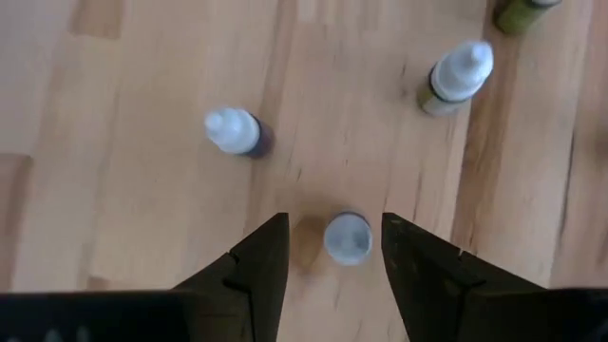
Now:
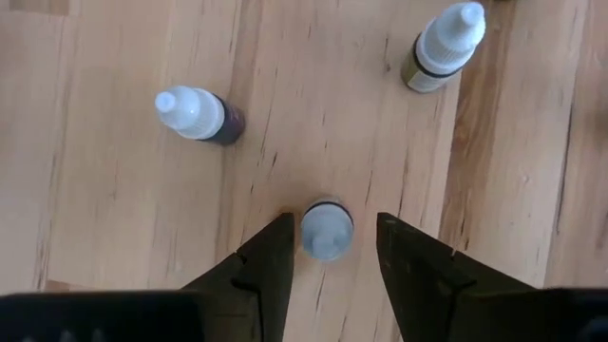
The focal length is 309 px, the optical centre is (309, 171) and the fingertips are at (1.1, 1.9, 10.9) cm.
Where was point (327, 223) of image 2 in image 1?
[348, 231]
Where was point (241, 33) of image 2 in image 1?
[273, 60]
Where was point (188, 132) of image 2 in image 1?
[228, 147]
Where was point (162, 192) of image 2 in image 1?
[198, 199]
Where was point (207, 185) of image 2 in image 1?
[238, 194]
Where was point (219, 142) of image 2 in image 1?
[250, 155]
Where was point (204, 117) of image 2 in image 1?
[244, 134]
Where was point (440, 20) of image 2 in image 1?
[453, 56]
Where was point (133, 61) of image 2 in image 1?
[176, 81]
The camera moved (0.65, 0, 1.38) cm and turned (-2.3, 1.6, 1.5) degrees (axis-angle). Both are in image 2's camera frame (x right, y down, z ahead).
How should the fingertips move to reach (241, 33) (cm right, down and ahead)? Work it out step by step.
Same point in image 1: (273, 60)
Lens distortion: small
Corrected for the turn = (273, 60) rotated by (2.3, -1.6, -1.5) degrees = (260, 46)
Parallax in x = 260 - 241 = 19 px
Pixels from centre = 260 - 309 = -49 px
Depth = (focal length * move right - pixels from centre * move ahead) / parallax = (309 * 0.65 - (-49) * 1.38) / 19 = (200.85 - (-67.62)) / 19 = 268.47 / 19 = 14.1 cm
Right of the camera = (x - centre x) * depth / focal length = (241 - 309) * 14.1 / 309 = -3.1 cm
Down from the camera = (y - centre y) * depth / focal length = (33 - 171) * 14.1 / 309 = -6.3 cm
Offset = (right, down, depth) - fingertips = (-3.1, -6.3, 14.1) - (1.1, 1.9, 10.9) = (-4.2, -8.2, 3.2) cm
Would the fingertips close on that exact spot? no
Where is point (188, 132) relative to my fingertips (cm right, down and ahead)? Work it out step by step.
Same point in image 1: (228, 147)
Lens distortion: small
Corrected for the turn = (228, 147) rotated by (2.3, -1.6, -1.5) degrees = (218, 137)
Parallax in x = 218 - 188 = 30 px
Pixels from centre = 218 - 309 = -91 px
Depth = (focal length * move right - pixels from centre * move ahead) / parallax = (309 * 0.65 - (-91) * 1.38) / 30 = (200.85 - (-125.58)) / 30 = 326.43 / 30 = 10.9 cm
Right of the camera = (x - centre x) * depth / focal length = (188 - 309) * 10.9 / 309 = -4.3 cm
Down from the camera = (y - centre y) * depth / focal length = (132 - 171) * 10.9 / 309 = -1.4 cm
Offset = (right, down, depth) - fingertips = (-4.3, -1.4, 10.9) - (1.1, 1.9, 10.9) = (-5.4, -3.3, 0.0) cm
Would the fingertips close on that exact spot? no
